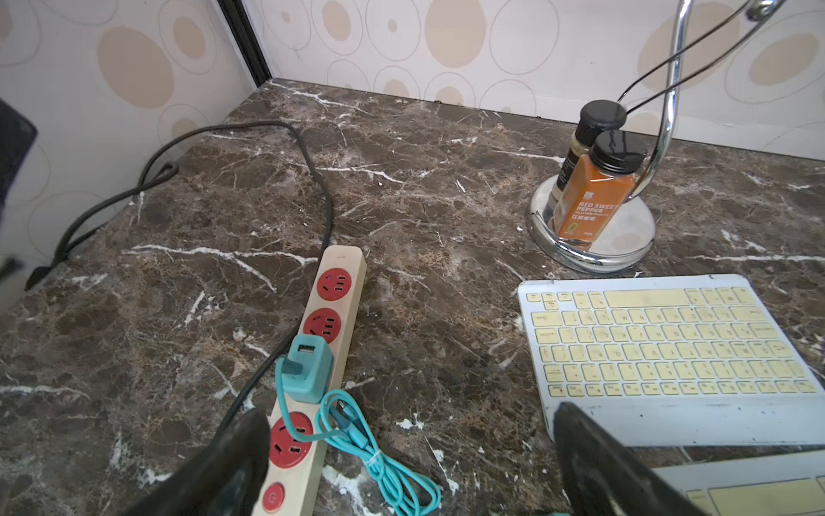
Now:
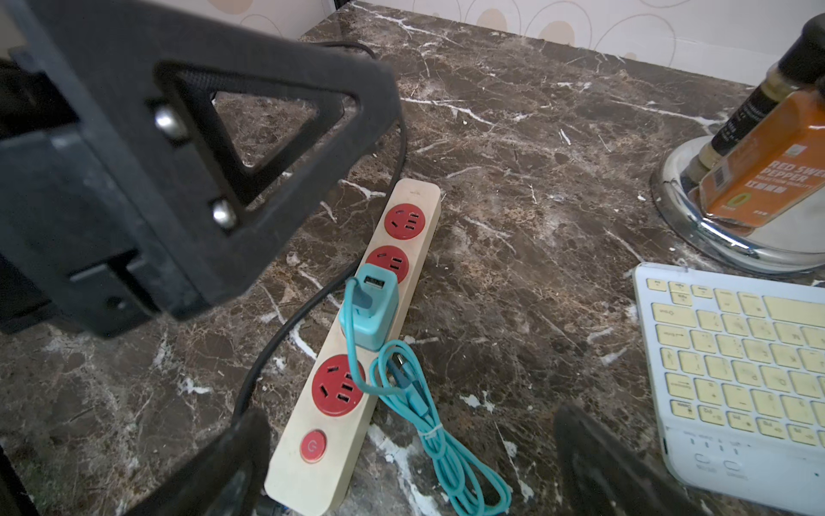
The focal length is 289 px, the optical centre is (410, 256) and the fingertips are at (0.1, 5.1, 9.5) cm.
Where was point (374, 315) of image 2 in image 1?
[308, 376]
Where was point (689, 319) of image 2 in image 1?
[557, 320]
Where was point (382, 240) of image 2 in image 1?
[316, 304]
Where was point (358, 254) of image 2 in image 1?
[298, 318]
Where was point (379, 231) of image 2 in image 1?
[313, 297]
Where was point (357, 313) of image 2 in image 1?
[292, 379]
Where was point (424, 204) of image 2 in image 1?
[349, 266]
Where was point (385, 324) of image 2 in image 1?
[320, 380]
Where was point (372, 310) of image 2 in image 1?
[305, 373]
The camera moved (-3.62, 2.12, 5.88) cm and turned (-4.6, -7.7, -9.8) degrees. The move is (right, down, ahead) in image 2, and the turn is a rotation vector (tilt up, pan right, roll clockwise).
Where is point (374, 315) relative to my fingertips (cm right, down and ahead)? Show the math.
Match in image 1: (308, 376)
Lens distortion: small
Without the rotation = (308, 376) rotated by (4.6, 7.7, 9.8) degrees = (336, 331)
Disparity in x = 336 - 374 = -38 px
Pixels from centre = 336 - 410 = -74 px
Depth = (focal length * move right - pixels from centre * move ahead) / disparity = (289 * (-3.62) - (-74) * 5.88) / (-38) = (-1046.18 - (-435.12)) / (-38) = -611.06 / (-38) = 16.1 cm
Right of the camera ~ -2.1 cm
Down from the camera ~ 3.1 cm
Offset = (right, down, depth) - fingertips = (-2.1, 3.1, 16.1) - (0.1, 5.1, 9.5) = (-2.2, -2.0, 6.6) cm
Between the fingers? no
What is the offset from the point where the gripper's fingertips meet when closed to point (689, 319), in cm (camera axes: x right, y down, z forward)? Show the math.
Match in image 1: (557, 320)
Lens distortion: small
Without the rotation = (557, 320) rotated by (4.6, 7.7, 9.8) degrees = (594, 329)
Disparity in x = 594 - 689 = -95 px
Pixels from centre = 594 - 410 = 184 px
Depth = (focal length * move right - pixels from centre * move ahead) / disparity = (289 * (-3.62) - 184 * 5.88) / (-95) = (-1046.18 - 1081.92) / (-95) = -2128.1 / (-95) = 22.4 cm
Right of the camera ~ 21.7 cm
Down from the camera ~ 4.6 cm
Offset = (right, down, depth) - fingertips = (21.7, 4.6, 22.4) - (0.1, 5.1, 9.5) = (21.6, -0.5, 12.9) cm
Between the fingers? no
